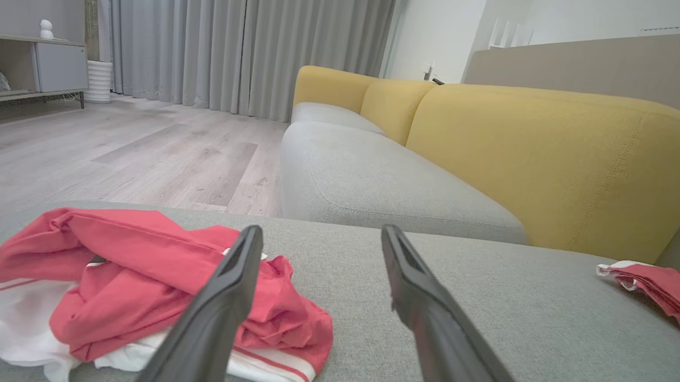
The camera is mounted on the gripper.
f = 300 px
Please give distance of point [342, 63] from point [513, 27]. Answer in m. 2.07
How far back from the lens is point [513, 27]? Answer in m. 1.78
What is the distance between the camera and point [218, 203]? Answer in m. 1.24
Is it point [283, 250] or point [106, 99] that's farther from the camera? point [106, 99]
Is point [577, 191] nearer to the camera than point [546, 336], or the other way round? point [546, 336]
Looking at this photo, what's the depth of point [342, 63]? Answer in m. 3.53
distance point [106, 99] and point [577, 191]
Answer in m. 3.37
